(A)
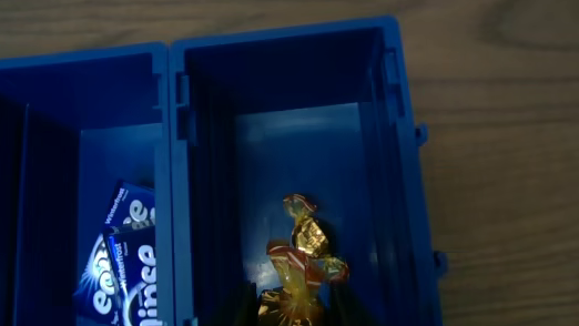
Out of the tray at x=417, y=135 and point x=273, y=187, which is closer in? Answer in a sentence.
Comparing the tray at x=417, y=135 with point x=273, y=187, the nearer to the camera is the tray at x=417, y=135.
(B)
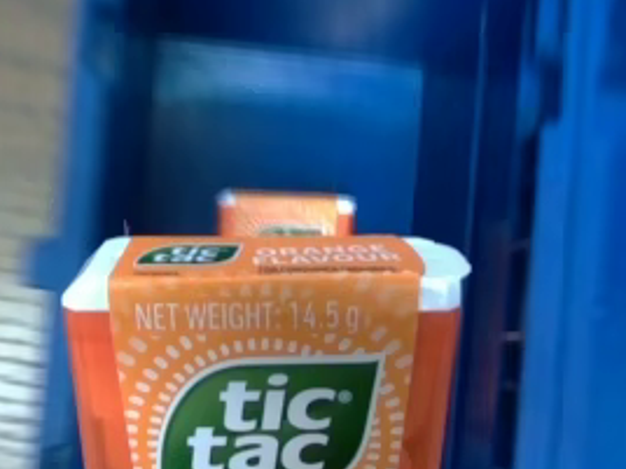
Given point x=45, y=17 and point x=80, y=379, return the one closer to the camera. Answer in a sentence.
Point x=45, y=17 and point x=80, y=379 differ in depth, and the closer of them is point x=80, y=379.
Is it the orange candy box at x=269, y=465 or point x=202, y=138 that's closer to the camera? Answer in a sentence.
When the orange candy box at x=269, y=465 and point x=202, y=138 are compared by distance to the camera, the closer is the orange candy box at x=269, y=465.
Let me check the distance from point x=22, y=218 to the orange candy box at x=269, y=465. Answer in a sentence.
Point x=22, y=218 and the orange candy box at x=269, y=465 sit about 16.5 cm from each other.
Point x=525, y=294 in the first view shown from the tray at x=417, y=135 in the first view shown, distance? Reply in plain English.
Straight-line distance, point x=525, y=294 in the first view shown to the tray at x=417, y=135 in the first view shown: 13.5 cm.
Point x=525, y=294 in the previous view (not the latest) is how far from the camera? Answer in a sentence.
The z-distance from the camera to point x=525, y=294 in the previous view (not the latest) is 20.7 cm.
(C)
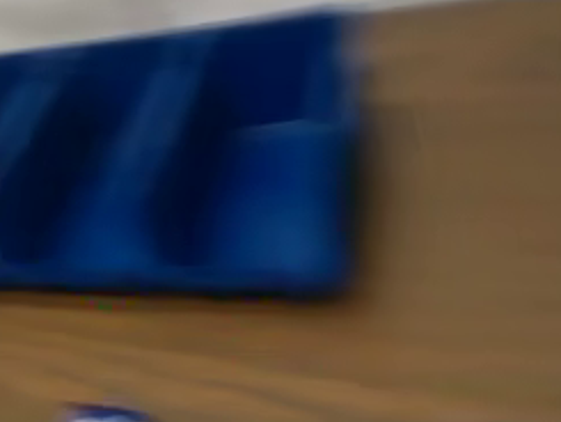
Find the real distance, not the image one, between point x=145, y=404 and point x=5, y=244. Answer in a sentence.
The distance of point x=145, y=404 from point x=5, y=244 is about 12.2 cm.
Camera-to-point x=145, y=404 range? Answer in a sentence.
The camera is separated from point x=145, y=404 by 37.2 cm.
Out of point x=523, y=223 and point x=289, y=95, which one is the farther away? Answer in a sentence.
Of point x=523, y=223 and point x=289, y=95, the one farther from the camera is point x=289, y=95.
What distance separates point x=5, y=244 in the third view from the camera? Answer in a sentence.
The distance between the lens and point x=5, y=244 in the third view is 40.5 cm.
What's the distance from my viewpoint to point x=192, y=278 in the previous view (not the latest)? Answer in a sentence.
The z-distance from the camera to point x=192, y=278 in the previous view (not the latest) is 7.2 cm.
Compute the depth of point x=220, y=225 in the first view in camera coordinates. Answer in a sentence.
The camera's distance to point x=220, y=225 in the first view comes out to 18.5 cm.
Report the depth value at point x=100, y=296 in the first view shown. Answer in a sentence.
The distance between the lens and point x=100, y=296 in the first view shown is 19.3 cm.
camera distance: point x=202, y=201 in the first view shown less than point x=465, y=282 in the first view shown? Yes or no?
Yes
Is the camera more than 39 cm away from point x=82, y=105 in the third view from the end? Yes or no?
No
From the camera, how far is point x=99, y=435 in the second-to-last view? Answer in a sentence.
The camera sees point x=99, y=435 in the second-to-last view at a depth of 7.4 cm.
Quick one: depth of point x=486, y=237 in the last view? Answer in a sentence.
The depth of point x=486, y=237 in the last view is 40.7 cm.
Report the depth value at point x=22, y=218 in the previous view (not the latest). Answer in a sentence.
Point x=22, y=218 in the previous view (not the latest) has a depth from the camera of 21.6 cm.
